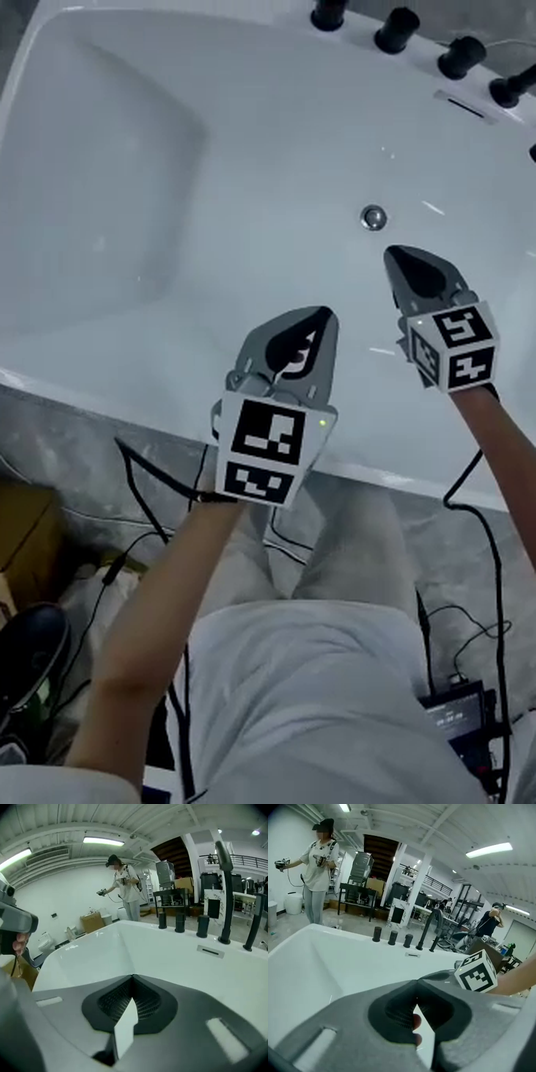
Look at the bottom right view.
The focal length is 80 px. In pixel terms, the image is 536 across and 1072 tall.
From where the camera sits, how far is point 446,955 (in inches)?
24.50

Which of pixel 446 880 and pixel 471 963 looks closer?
pixel 471 963

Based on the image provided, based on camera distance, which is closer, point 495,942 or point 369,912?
point 495,942

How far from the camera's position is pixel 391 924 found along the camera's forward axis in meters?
2.41

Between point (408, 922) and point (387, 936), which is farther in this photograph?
point (408, 922)

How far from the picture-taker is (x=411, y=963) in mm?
582

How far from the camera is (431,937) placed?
2.82m

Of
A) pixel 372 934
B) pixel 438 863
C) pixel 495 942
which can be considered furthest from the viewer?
pixel 438 863

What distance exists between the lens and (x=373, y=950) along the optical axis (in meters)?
0.52

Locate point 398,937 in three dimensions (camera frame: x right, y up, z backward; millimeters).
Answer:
(-77, 21, -2078)

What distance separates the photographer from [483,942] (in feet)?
2.79

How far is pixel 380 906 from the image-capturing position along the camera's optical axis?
9.488ft

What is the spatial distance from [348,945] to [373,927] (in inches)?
68.25

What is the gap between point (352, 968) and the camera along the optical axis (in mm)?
534

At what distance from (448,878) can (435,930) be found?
667.4 cm

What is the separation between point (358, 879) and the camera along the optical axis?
2.36 metres

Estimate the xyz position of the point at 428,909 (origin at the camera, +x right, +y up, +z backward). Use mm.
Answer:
(1020, 1152, -3117)

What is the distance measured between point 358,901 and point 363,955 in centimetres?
241.7

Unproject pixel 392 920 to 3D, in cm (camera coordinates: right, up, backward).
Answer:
(-26.3, 49.2, -236.2)

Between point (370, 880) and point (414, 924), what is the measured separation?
7.493 ft

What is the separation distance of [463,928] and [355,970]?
4296 mm

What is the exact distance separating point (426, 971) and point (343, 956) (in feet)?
1.96

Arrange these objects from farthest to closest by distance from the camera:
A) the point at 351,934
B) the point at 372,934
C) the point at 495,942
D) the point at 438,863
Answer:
the point at 438,863 → the point at 372,934 → the point at 495,942 → the point at 351,934
